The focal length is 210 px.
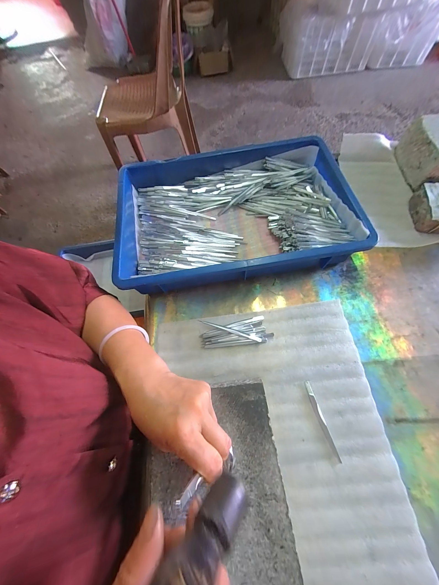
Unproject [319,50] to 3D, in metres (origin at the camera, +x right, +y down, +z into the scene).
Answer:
(0.716, -1.726, 1.502)

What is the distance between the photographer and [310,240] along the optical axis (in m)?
0.360

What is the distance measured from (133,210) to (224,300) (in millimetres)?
287

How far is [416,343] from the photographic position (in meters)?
0.337

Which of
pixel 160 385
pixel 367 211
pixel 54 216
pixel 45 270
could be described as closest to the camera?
pixel 160 385

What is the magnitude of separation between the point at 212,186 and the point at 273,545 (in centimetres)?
56.4

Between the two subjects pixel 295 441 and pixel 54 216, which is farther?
pixel 54 216

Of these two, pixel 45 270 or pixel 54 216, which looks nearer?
pixel 45 270

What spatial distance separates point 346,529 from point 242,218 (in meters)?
0.505

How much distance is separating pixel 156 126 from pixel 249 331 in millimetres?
1004

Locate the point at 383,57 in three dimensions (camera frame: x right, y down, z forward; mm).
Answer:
(1243, -1786, 1598)

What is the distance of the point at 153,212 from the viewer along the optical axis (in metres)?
0.456

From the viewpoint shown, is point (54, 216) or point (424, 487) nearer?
point (424, 487)

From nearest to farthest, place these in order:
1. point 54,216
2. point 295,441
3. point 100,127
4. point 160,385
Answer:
1. point 160,385
2. point 295,441
3. point 100,127
4. point 54,216

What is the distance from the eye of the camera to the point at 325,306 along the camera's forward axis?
367mm

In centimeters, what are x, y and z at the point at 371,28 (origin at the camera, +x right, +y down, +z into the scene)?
(101.8, -176.2, 140.5)

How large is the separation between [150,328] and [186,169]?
1.138ft

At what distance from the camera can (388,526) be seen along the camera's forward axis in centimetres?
25.5

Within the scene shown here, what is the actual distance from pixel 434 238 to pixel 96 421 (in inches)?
24.45

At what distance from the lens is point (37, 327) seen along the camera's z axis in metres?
0.217

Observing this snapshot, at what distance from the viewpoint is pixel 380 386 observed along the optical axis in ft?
1.034

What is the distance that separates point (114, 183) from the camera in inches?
54.97

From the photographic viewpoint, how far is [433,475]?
0.272 meters
